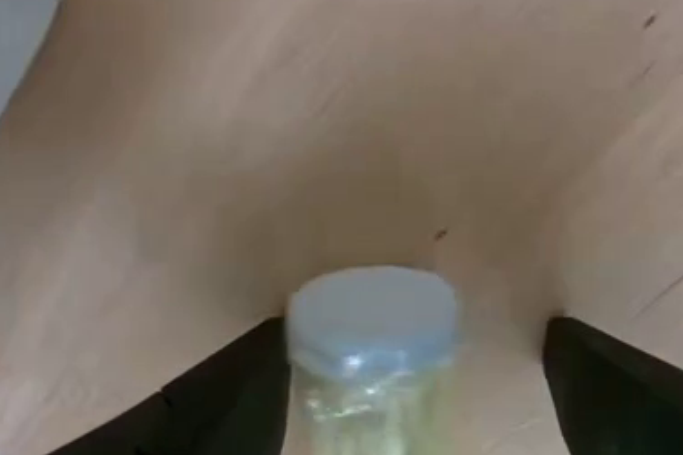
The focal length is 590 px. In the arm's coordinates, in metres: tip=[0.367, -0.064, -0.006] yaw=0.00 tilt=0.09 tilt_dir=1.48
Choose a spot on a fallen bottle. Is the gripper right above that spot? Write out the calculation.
Fallen bottle: at (370, 390)
Going straight down, the gripper lands at: (416, 349)
Offset right in the picture: about -0.008 m
Offset up in the picture: about -0.003 m
Picture right, in the arm's axes = (cos(yaw), sin(yaw)) = (cos(0.00), sin(0.00)) = (1.000, 0.000)
Picture up, in the arm's axes = (-sin(yaw), cos(yaw)) = (0.000, 1.000)
Move = offset right * picture right + offset up * picture up = -0.008 * (1.000, 0.000) + (-0.003) * (0.000, 1.000) = (-0.008, -0.003) m
Target = tip + move = (0.367, -0.064) + (-0.008, -0.003) = (0.359, -0.067) m
Length of the move = sqrt((-0.008)^2 + (-0.003)^2) = 0.009 m
Lined up (within 0.02 m)? 0.009 < 0.02, so yes
